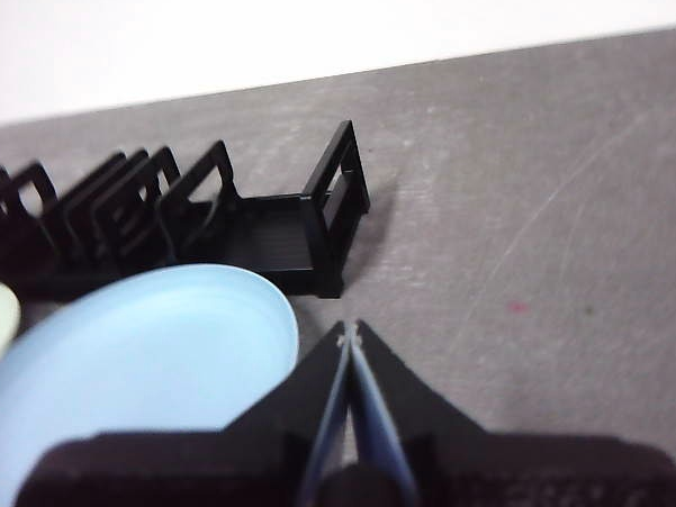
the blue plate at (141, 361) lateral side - left
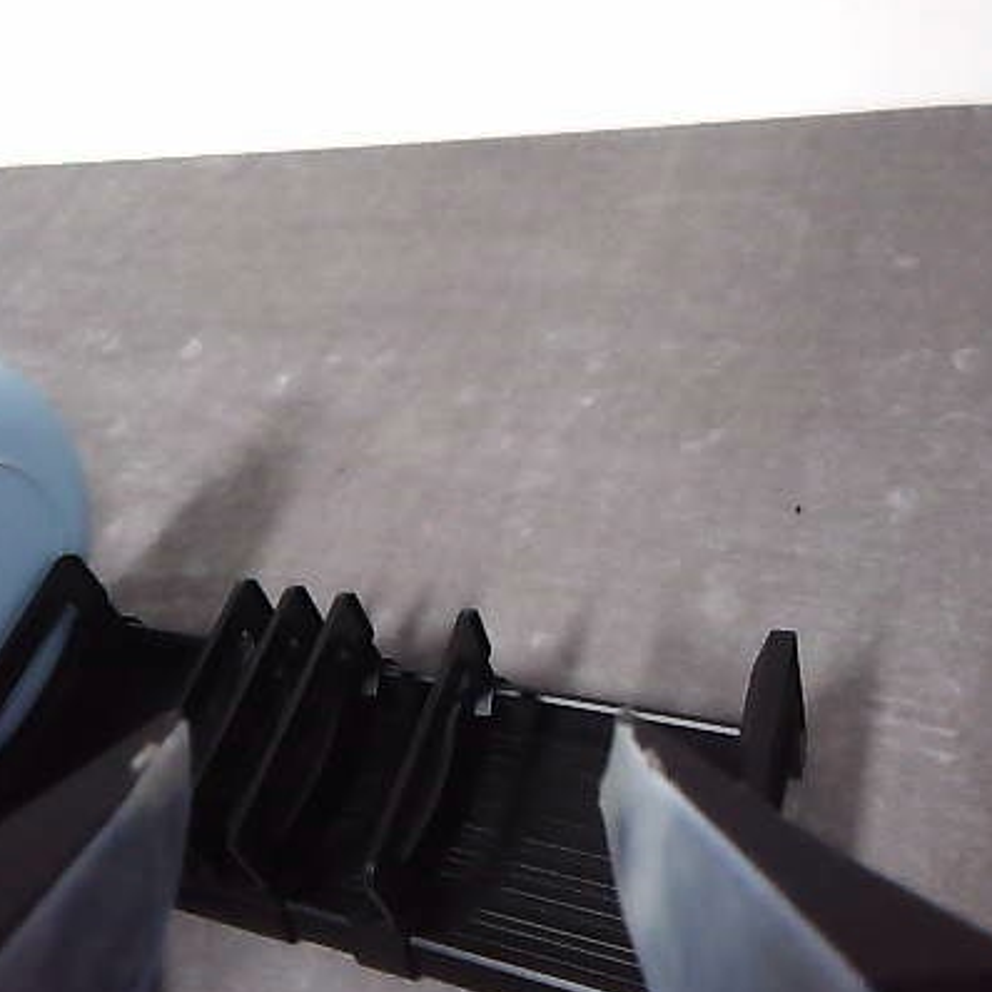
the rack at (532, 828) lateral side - right
